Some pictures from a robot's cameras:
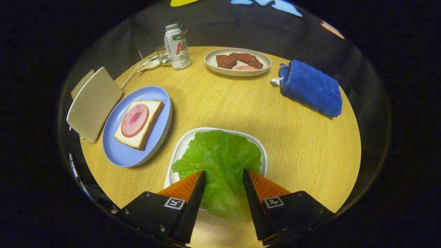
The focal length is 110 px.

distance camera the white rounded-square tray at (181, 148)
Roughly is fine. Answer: Approx. 162 mm
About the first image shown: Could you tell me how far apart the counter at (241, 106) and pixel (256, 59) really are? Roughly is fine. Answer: Approx. 225 mm
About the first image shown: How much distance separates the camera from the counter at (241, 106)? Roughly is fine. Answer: Approx. 210 mm
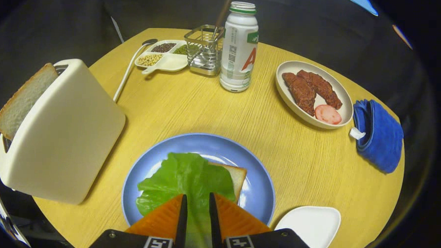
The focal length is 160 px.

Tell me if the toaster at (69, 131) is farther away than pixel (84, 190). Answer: No
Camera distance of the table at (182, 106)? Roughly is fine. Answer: Approx. 295 mm
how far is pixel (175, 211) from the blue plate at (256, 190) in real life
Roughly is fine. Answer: Approx. 134 mm
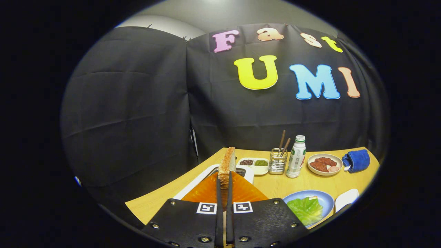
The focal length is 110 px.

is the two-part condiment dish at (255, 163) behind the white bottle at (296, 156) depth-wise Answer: Yes
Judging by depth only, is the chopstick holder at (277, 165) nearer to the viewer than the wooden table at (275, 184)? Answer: No
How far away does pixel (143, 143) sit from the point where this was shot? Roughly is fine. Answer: Approx. 582 mm
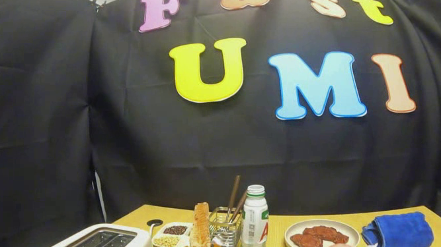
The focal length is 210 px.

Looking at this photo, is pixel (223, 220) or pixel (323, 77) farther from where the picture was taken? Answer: Pixel (323, 77)
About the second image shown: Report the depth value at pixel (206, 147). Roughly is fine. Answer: Approx. 229 mm
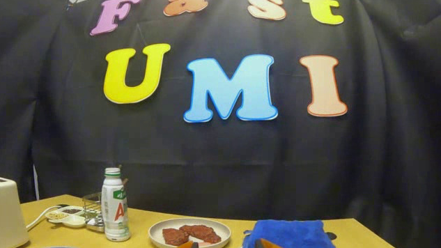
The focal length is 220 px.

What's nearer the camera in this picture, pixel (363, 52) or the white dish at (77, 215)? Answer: The white dish at (77, 215)
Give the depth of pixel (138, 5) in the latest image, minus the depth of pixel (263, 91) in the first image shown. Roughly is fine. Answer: 767 mm
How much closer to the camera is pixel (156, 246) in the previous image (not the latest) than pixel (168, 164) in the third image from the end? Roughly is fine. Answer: 316 mm
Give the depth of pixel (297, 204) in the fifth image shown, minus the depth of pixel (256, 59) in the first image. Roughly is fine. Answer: 446 mm
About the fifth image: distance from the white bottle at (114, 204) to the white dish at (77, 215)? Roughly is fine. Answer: Approx. 212 mm
